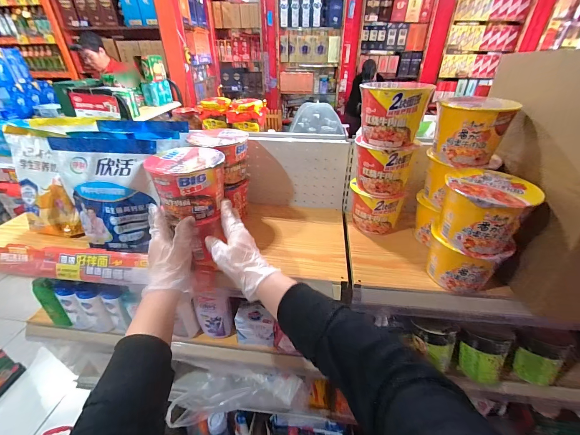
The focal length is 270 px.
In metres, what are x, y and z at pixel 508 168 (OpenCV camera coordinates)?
(0.413, -0.092, 0.510)

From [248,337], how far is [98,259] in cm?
39.6

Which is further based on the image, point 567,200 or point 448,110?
point 448,110

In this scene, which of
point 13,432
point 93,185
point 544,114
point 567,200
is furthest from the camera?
point 13,432

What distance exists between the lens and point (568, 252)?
0.41 metres

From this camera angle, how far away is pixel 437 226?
0.50 meters

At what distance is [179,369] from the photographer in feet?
3.17

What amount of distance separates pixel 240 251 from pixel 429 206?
1.372ft

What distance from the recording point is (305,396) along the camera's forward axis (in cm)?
81.2

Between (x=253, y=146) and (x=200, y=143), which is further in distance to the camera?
(x=253, y=146)

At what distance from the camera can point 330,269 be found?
578mm

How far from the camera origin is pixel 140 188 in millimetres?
557

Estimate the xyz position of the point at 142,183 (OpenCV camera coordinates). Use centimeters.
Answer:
(-30.3, -6.9, 55.5)

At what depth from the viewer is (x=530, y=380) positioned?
634mm

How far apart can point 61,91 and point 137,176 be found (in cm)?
185.5

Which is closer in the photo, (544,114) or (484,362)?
(544,114)

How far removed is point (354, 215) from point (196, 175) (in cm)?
39.3

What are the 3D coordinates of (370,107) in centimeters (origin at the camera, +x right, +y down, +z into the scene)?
(15.9, -21.6, 53.1)

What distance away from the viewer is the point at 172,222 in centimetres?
53.6

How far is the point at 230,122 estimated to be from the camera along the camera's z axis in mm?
756

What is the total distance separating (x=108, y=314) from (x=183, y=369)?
0.39 metres

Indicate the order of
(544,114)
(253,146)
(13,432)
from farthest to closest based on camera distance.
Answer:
1. (13,432)
2. (253,146)
3. (544,114)

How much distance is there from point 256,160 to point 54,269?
0.52 meters
